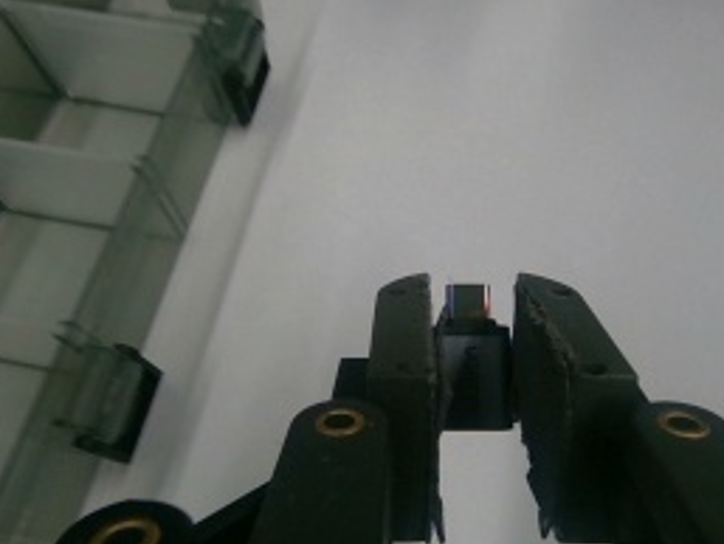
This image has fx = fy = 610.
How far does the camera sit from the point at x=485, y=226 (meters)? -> 0.207
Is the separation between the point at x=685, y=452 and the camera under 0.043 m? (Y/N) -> N
